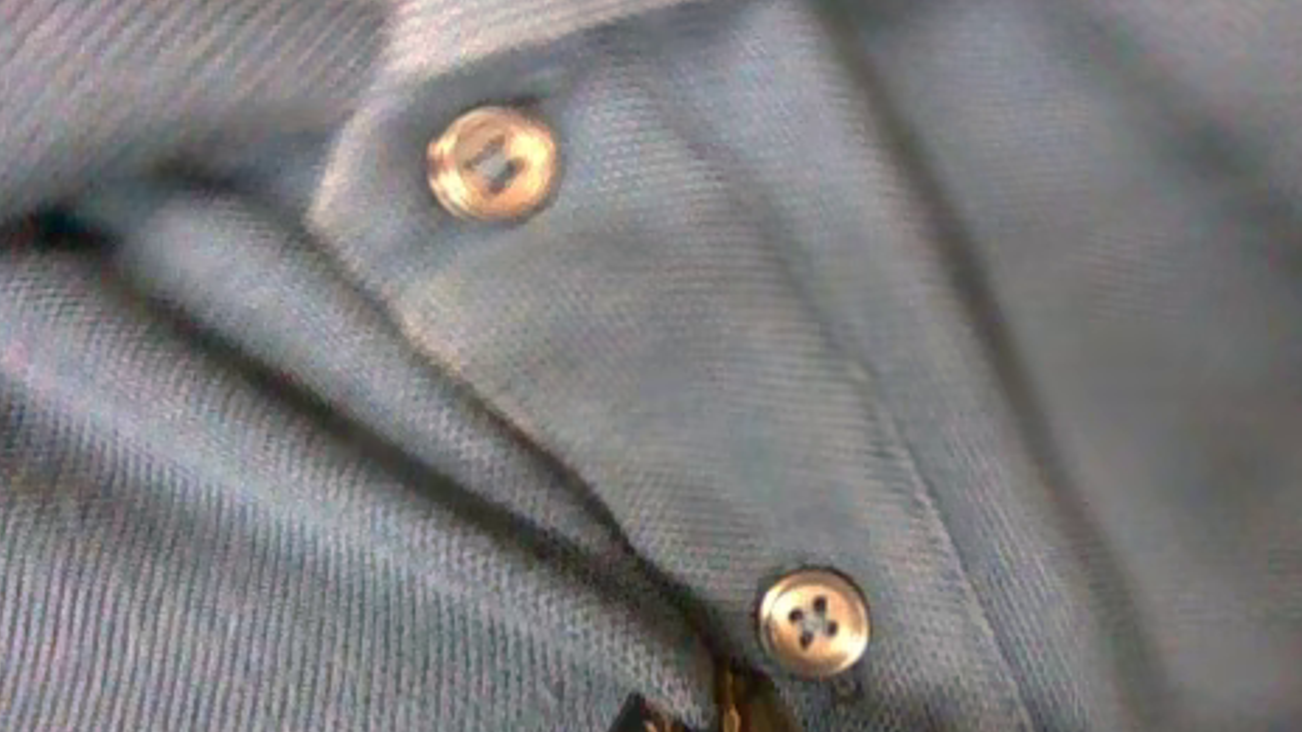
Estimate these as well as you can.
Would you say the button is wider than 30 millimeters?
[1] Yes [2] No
[2]
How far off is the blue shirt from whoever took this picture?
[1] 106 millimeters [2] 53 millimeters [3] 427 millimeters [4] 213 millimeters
[1]
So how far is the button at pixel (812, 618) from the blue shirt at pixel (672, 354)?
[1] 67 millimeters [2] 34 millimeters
[2]
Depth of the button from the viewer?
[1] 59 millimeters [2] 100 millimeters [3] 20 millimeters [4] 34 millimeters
[2]
